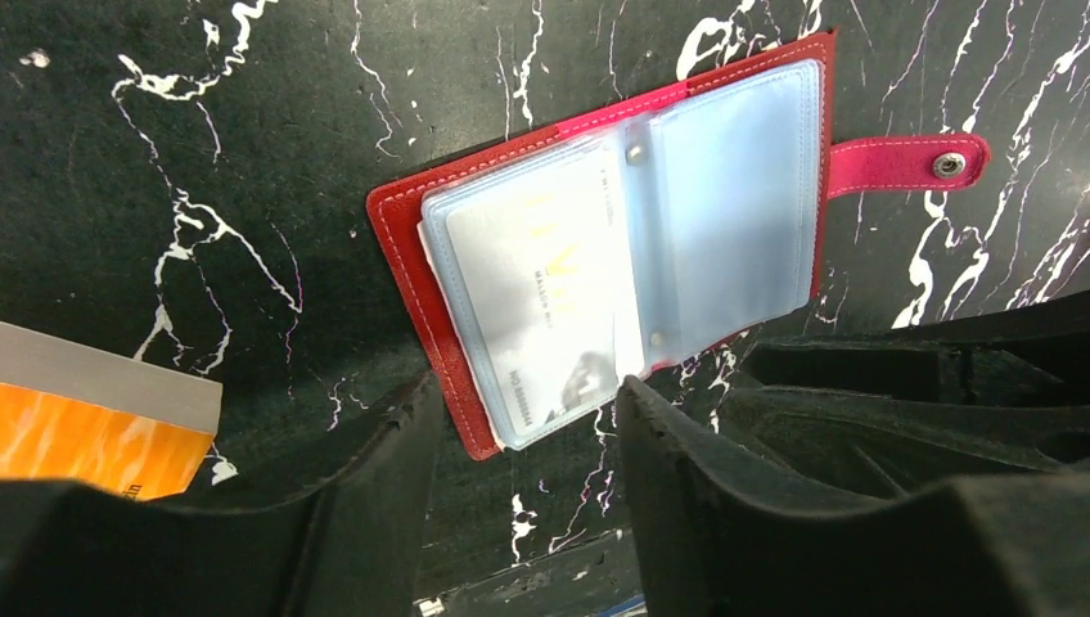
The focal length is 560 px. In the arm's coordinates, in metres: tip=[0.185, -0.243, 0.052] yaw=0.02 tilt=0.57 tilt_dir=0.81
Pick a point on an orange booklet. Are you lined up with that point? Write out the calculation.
Orange booklet: pixel (107, 418)
Where the gripper would land: (494, 338)
Gap right in the image ≈ -0.097 m
Gap up in the image ≈ 0.006 m, after correcting for the viewing angle (in raw pixels, the point is below the landing spot)
Image right, in the arm's axes = (cos(yaw), sin(yaw)) = (cos(0.02), sin(0.02)) = (1.000, 0.020)
Image up, in the arm's axes = (-sin(yaw), cos(yaw)) = (-0.020, 1.000)
Move = gap right × image right + gap up × image up = -0.097 × (1.000, 0.020) + 0.006 × (-0.020, 1.000) = (-0.097, 0.004) m
Target = tip + move = (0.185, -0.243) + (-0.097, 0.004) = (0.088, -0.239) m
Length of the move = √((-0.097)² + 0.004²) = 0.097 m
Lined up (within 0.02 m)? 0.097 ≥ 0.02, so no
